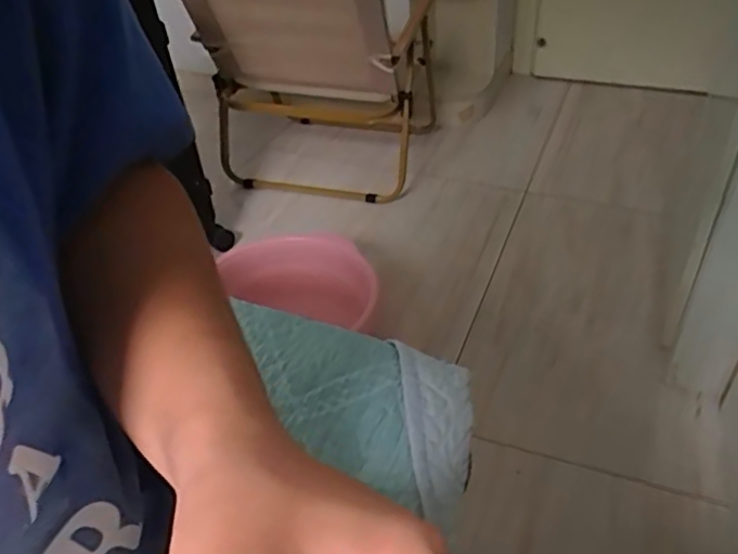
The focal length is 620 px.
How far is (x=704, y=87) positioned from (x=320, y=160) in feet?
4.105

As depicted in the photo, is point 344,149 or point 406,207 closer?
point 406,207

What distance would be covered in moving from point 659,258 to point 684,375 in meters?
0.521

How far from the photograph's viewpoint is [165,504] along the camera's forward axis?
1.059 ft

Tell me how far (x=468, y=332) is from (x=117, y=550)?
1198mm

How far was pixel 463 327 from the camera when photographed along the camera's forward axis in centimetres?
143.9

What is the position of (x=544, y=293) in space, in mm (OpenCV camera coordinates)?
(392, 36, 1355)

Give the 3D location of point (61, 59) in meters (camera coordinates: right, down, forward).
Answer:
(-0.116, -0.083, 0.252)

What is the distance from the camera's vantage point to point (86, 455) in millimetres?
289

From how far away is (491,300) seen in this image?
56.55 inches

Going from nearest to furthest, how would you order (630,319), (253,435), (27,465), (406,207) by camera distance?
(253,435), (27,465), (630,319), (406,207)

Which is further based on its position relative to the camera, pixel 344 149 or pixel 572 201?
pixel 344 149

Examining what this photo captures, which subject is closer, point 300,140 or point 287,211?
point 287,211

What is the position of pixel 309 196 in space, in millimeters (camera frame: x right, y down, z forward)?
(-154, -216, 1709)

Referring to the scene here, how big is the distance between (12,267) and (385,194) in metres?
1.487

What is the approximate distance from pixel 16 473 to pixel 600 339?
1177 mm

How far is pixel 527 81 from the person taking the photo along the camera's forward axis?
231.2cm

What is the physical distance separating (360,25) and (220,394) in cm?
131.7

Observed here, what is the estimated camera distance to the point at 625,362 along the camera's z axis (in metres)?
1.185

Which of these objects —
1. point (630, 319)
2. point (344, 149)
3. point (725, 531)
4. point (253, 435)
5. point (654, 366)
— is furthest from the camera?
point (344, 149)

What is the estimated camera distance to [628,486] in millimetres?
970

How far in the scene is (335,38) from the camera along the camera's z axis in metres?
1.454

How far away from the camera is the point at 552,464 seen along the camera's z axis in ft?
3.267
